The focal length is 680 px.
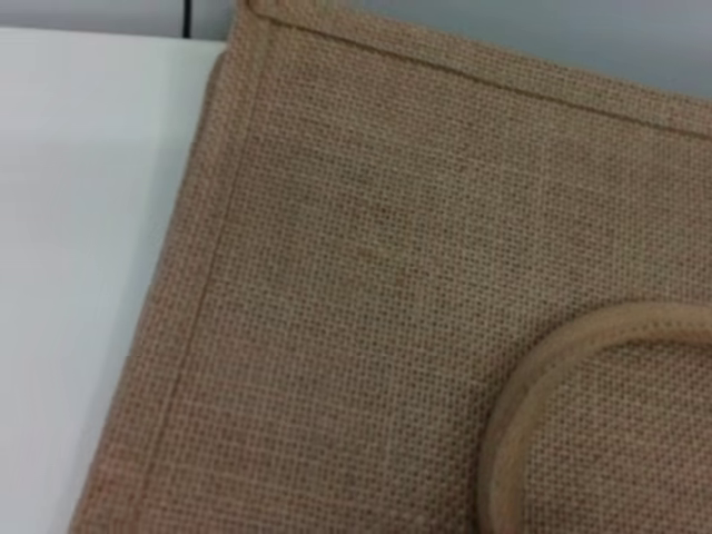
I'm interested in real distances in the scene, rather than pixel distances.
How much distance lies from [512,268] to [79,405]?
0.471 feet

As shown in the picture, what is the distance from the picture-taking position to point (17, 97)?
0.785 ft

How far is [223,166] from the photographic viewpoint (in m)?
0.228

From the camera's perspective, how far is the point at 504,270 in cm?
22.8

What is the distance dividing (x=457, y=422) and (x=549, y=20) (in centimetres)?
17.3

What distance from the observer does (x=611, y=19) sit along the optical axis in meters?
0.279

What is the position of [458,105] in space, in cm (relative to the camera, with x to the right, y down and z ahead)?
(4.0, -6.0, 24.8)

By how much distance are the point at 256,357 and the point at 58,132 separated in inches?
4.23

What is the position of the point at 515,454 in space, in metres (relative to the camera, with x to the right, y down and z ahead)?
(0.050, 0.055, 0.203)

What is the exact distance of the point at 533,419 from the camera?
208mm

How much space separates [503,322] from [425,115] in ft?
0.261

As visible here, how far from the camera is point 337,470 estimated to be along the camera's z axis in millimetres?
199

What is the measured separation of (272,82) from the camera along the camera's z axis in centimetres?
24.0

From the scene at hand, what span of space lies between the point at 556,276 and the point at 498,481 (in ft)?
0.236

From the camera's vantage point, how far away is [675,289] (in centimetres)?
23.4

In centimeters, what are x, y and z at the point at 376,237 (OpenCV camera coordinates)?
(0.9, -1.1, 22.6)

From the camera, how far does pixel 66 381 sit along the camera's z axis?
0.678 ft

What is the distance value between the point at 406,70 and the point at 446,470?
0.462 feet
